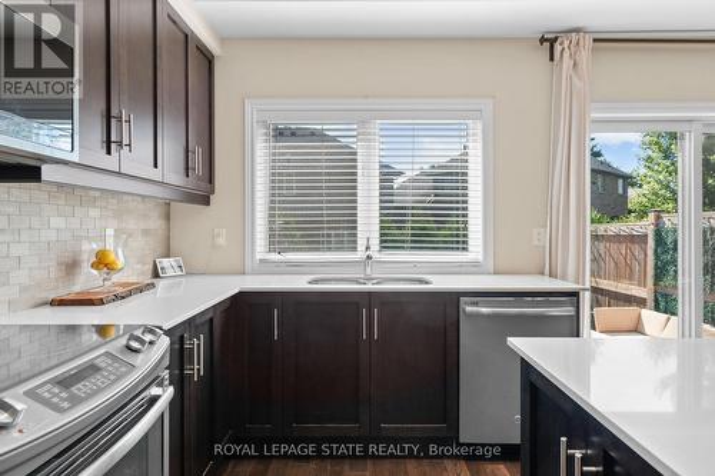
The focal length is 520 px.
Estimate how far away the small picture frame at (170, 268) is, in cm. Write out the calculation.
Endpoints: (154, 268), (184, 265)
Actual size ≈ 18.5 cm
Size in the image = √((184 − 154)² + (268 − 265)²) = 30 px
Distance = focal length × actual size ÷ size in the image = 520 × 18.5 ÷ 30 = 320.7 cm
